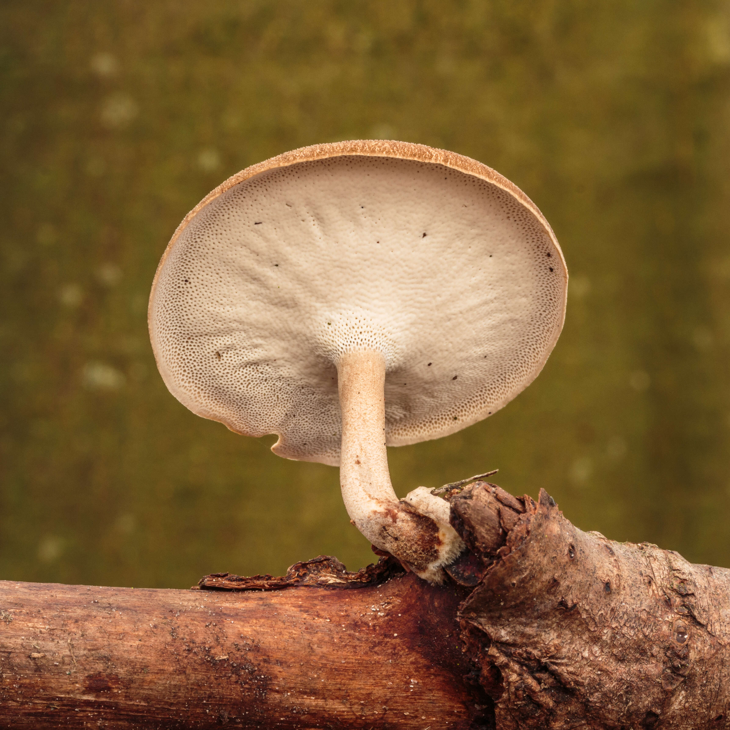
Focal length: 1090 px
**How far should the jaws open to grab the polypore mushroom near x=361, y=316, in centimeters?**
4.6 centimeters

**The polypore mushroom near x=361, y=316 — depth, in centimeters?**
12.4 centimeters

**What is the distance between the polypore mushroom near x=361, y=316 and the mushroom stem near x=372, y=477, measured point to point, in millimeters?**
19 millimeters

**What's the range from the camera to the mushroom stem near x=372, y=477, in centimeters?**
11.5 centimeters

